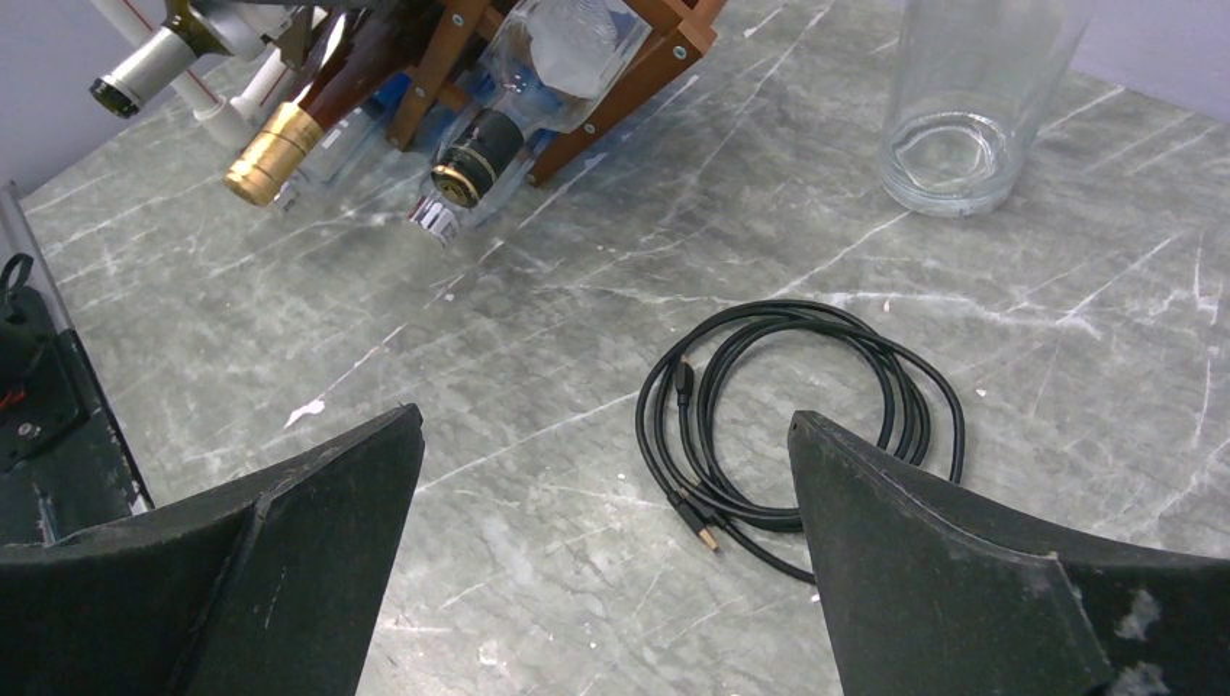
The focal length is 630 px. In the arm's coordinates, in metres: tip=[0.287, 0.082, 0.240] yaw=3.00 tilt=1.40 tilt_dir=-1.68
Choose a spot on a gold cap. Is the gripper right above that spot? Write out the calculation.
Gold cap: at (274, 152)
Where the gripper would land: (701, 588)
Gap right in the image ≈ -0.234 m
Gap up in the image ≈ 0.237 m
Image right, in the arm's axes = (cos(yaw), sin(yaw)) = (cos(3.00), sin(3.00)) = (-0.990, 0.141)
Image up, in the arm's axes = (-sin(yaw), cos(yaw)) = (-0.141, -0.990)
Move = gap right × image right + gap up × image up = -0.234 × (-0.990, 0.141) + 0.237 × (-0.141, -0.990) = (0.198, -0.268) m
New position = tip + move = (0.287, 0.082) + (0.198, -0.268) = (0.485, -0.186) m
Distance to move = √(0.198² + (-0.268)²) = 0.333 m
Lined up (within 0.02 m)? 0.333 ≥ 0.02, so no
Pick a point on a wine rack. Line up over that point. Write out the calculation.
Wine rack: at (680, 39)
Where the gripper would land: (701, 588)
Gap right in the image ≈ 0.020 m (measured in the arm's xy plane; from this camera angle, the point appears left of the landing spot)
Gap up in the image ≈ 0.243 m
Image right, in the arm's axes = (cos(yaw), sin(yaw)) = (cos(3.00), sin(3.00)) = (-0.990, 0.141)
Image up, in the arm's axes = (-sin(yaw), cos(yaw)) = (-0.141, -0.990)
Move = gap right × image right + gap up × image up = 0.020 × (-0.990, 0.141) + 0.243 × (-0.141, -0.990) = (-0.054, -0.238) m
New position = tip + move = (0.287, 0.082) + (-0.054, -0.238) = (0.233, -0.156) m
Distance to move = √((-0.054)² + (-0.238)²) = 0.244 m
Lined up before moving (within 0.02 m)? 0.244 ≥ 0.02, so no
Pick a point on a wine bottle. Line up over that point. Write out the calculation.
Wine bottle: at (369, 44)
Where the gripper would land: (701, 588)
Gap right in the image ≈ -0.182 m
Gap up in the image ≈ 0.314 m
Image right, in the arm's axes = (cos(yaw), sin(yaw)) = (cos(3.00), sin(3.00)) = (-0.990, 0.141)
Image up, in the arm's axes = (-sin(yaw), cos(yaw)) = (-0.141, -0.990)
Move = gap right × image right + gap up × image up = -0.182 × (-0.990, 0.141) + 0.314 × (-0.141, -0.990) = (0.136, -0.337) m
New position = tip + move = (0.287, 0.082) + (0.136, -0.337) = (0.423, -0.255) m
Distance to move = √(0.136² + (-0.337)²) = 0.363 m
Lined up before moving (within 0.02 m)? 0.363 ≥ 0.02, so no
